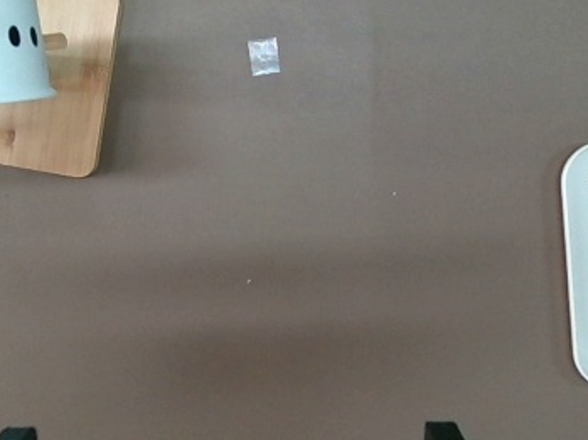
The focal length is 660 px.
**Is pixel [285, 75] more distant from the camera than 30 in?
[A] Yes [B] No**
[B] No

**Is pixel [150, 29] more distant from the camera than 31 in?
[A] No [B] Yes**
[A] No

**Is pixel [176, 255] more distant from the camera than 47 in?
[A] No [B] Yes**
[A] No

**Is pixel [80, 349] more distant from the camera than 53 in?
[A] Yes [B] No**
[B] No

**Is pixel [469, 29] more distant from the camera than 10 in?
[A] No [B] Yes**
[B] Yes

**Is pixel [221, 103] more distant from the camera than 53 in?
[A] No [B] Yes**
[A] No

